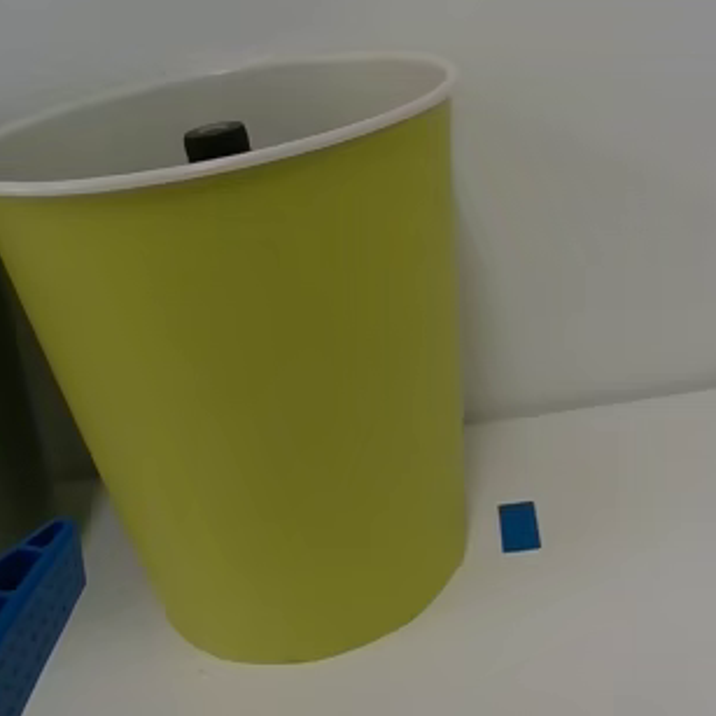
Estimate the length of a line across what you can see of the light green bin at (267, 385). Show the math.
Real size ≈ 28.3 cm
Edge pixels: (191, 80), (305, 662)
Size in pixels = √((305 − 191)² + (662 − 80)²) = 593 px
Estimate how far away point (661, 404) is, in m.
0.546
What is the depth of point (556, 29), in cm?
46.2
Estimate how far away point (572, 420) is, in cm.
54.3
